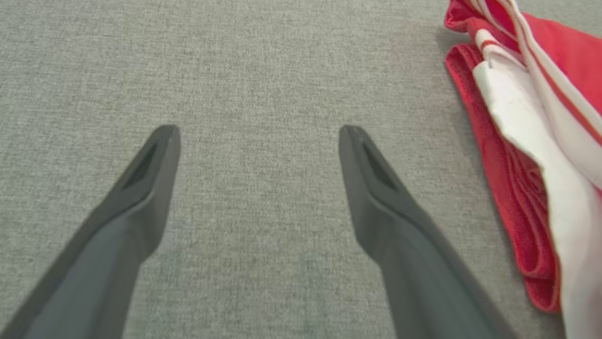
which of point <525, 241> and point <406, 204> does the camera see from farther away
point <525, 241>
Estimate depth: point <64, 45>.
approximately 17.5 cm
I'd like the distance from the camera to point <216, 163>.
approximately 15.9 cm
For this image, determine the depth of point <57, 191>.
approximately 14.0 cm
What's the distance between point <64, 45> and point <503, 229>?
approximately 21.2 cm
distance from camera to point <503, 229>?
approximately 17.1 cm
